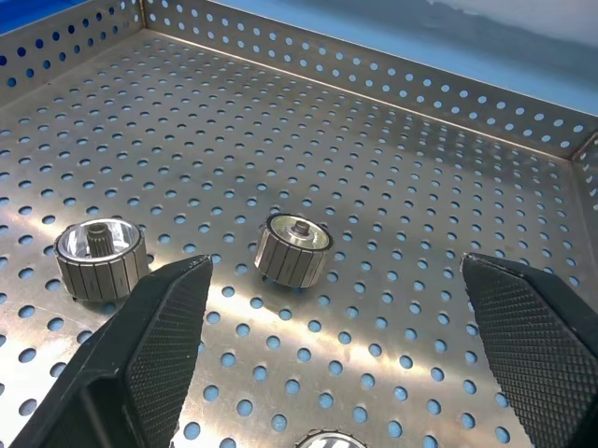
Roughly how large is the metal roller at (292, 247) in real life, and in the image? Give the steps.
Physical size ~ 3.6 cm
Edge pixels: (278, 283), (304, 219)
Size in pixels = sqrt((304 - 278)**2 + (283 - 219)**2) = 69 px
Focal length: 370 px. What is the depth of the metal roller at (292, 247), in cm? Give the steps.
Depth = focal length * physical size / size in pixels = 370 * 3.6 / 69 = 19.3 cm
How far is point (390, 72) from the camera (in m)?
0.342
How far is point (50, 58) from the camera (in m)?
0.291
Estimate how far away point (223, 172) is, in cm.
25.9
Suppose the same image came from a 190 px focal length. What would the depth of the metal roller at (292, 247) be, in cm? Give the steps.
Depth = focal length * physical size / size in pixels = 190 * 3.6 / 69 = 9.9 cm
